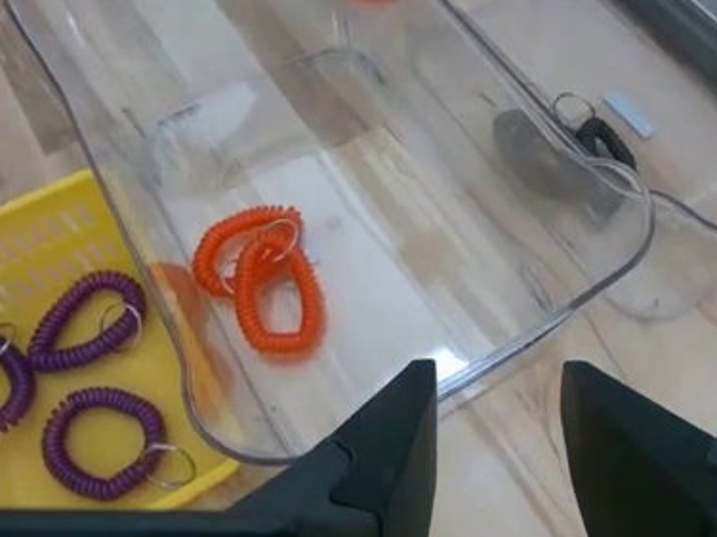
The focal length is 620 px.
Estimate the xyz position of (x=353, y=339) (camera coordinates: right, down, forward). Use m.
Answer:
(-0.001, 0.035, 0.303)

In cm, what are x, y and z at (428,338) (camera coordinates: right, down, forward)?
(3.4, 3.4, 30.0)

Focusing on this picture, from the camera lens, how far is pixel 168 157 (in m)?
0.362

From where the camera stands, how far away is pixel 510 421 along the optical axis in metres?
0.278

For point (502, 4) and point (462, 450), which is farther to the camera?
point (502, 4)

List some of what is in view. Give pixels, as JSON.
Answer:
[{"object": "black keychain", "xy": [607, 143]}]

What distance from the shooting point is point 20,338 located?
31.5cm

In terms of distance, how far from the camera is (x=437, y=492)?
26.8 centimetres

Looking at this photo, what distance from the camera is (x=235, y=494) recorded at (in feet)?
0.904

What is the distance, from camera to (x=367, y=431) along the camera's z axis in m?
0.078

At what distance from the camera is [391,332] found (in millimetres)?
303

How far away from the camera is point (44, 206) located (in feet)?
0.953

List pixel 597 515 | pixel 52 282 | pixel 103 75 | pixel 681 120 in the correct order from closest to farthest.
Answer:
pixel 597 515, pixel 52 282, pixel 681 120, pixel 103 75

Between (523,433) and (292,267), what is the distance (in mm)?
138

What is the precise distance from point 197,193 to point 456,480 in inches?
8.00

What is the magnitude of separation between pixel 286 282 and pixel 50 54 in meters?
0.141

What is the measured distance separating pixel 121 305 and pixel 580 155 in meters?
0.224

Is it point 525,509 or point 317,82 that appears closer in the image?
point 525,509
